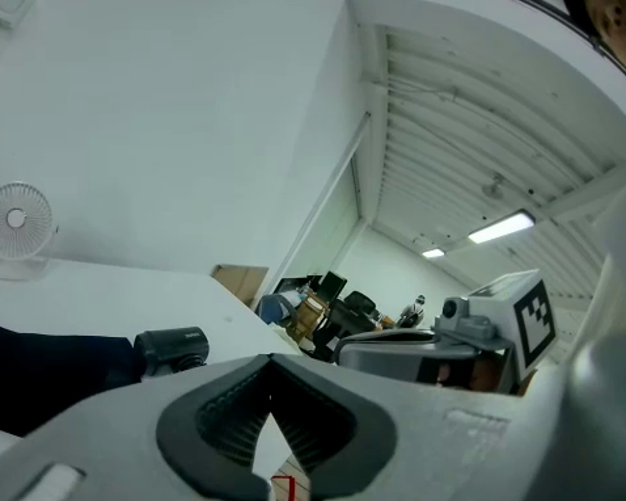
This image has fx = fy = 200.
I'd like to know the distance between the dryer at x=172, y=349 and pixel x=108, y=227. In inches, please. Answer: 18.8 inches
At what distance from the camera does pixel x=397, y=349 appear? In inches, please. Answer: 5.3 inches
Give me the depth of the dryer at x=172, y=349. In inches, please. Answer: 9.3 inches
